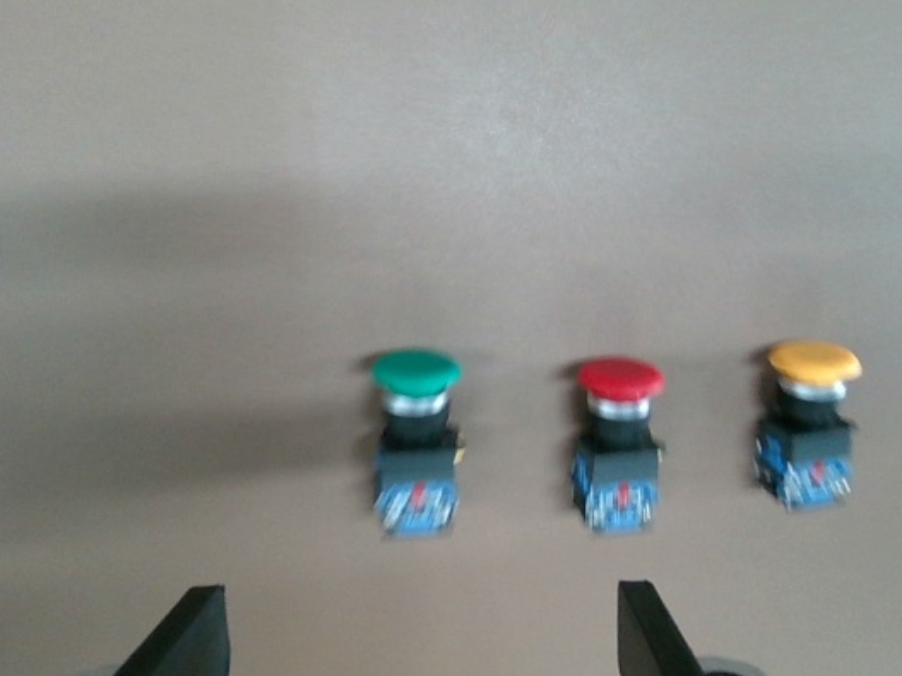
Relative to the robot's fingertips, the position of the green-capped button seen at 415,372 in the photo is higher.
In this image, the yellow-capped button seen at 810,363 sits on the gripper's right.
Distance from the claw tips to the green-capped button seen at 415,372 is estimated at 12.6 centimeters.
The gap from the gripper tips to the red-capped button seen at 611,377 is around 16.3 centimeters.
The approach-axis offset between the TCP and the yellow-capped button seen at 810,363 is 14.9 centimeters.
